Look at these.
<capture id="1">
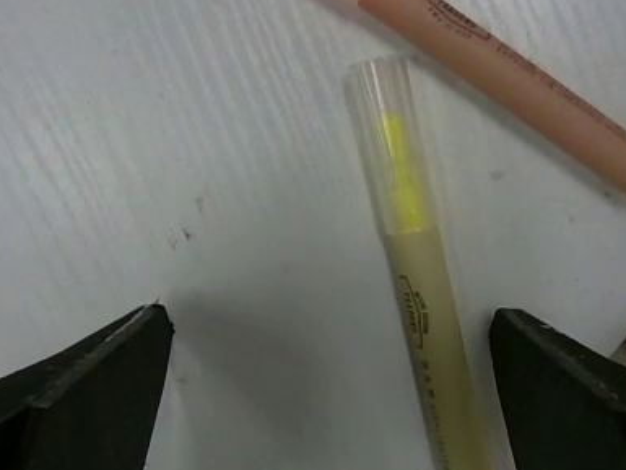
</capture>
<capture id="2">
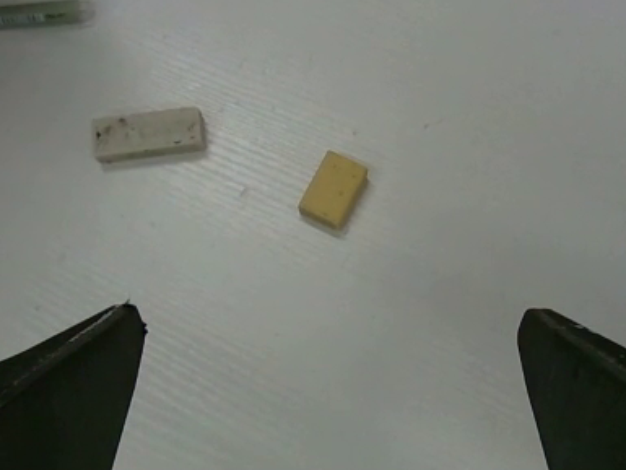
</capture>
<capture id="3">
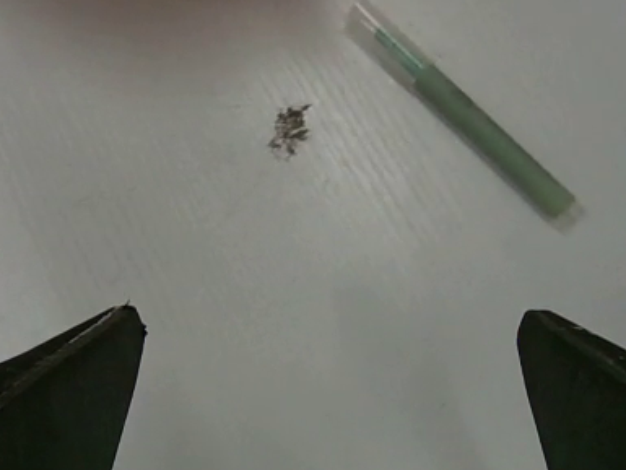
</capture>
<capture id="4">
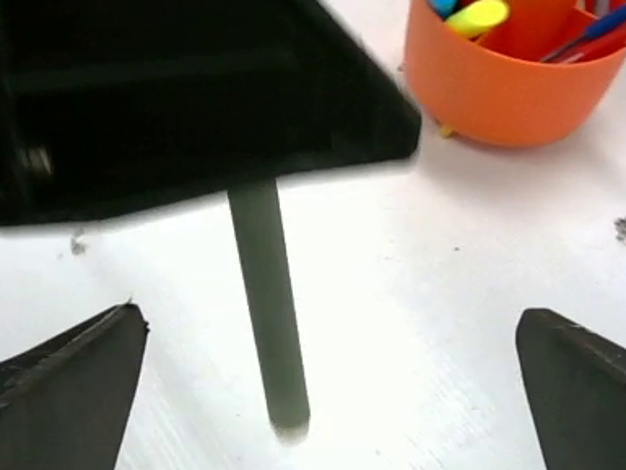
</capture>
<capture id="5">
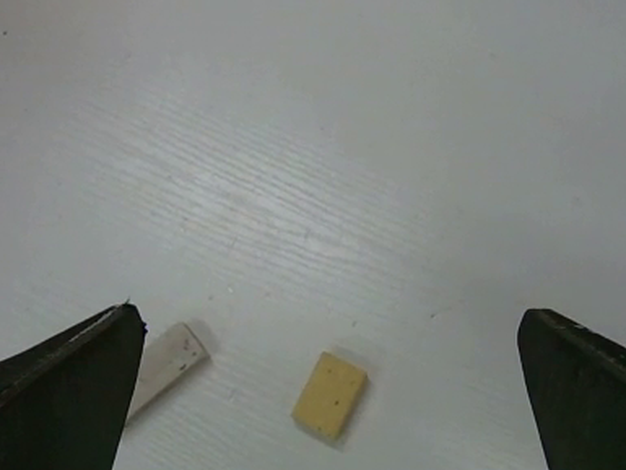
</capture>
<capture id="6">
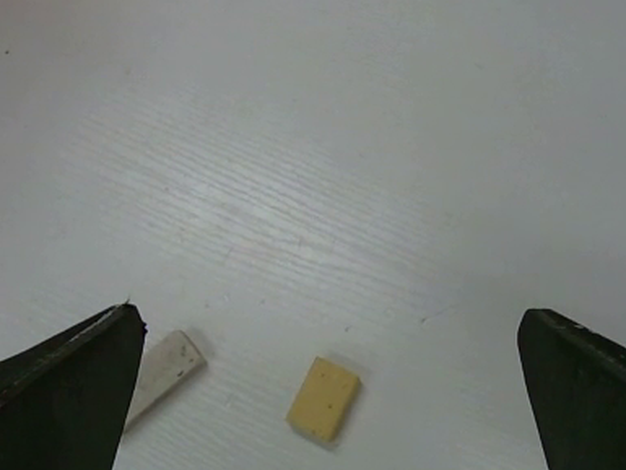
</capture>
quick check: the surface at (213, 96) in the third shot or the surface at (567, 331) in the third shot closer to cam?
It looks like the surface at (567, 331) in the third shot is nearer.
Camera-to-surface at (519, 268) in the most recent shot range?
That's 0.304 m.
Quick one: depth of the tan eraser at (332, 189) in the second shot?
Close to 0.303 m.
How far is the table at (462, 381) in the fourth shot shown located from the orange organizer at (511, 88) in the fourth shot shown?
About 0.177 m.
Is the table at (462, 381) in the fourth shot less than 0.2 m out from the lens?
no
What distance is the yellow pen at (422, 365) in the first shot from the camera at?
Looks like 0.149 m.
